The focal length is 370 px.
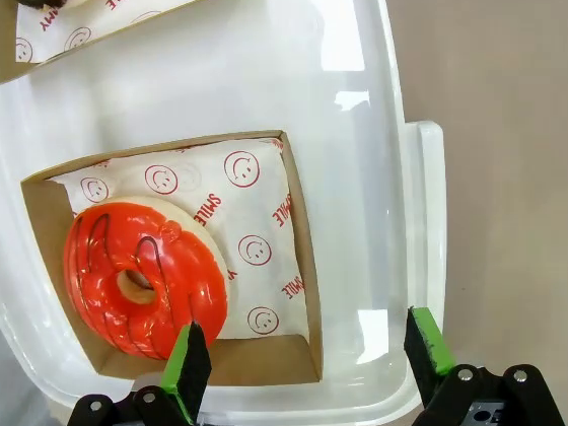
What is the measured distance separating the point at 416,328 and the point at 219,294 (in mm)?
91

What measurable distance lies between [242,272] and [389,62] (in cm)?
12.6

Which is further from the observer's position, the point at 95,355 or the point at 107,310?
the point at 95,355

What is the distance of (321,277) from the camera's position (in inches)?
7.46

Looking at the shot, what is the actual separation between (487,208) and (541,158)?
0.043 meters

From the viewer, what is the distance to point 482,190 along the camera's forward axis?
174 mm

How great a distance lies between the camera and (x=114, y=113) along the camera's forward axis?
0.171m

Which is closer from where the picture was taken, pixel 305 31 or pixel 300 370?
pixel 305 31

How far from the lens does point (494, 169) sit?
0.170 meters

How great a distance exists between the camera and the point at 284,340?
203 mm

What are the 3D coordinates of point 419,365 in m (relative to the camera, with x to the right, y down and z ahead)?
(0.051, 0.057, 0.123)

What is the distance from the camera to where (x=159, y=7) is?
0.487 ft

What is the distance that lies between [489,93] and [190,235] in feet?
0.530

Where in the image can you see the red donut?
(144,280)

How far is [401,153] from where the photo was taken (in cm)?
15.0

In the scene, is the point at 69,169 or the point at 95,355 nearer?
the point at 69,169

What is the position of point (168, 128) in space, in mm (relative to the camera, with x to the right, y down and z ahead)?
(-56, -42, 171)

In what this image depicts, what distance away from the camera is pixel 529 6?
138 mm
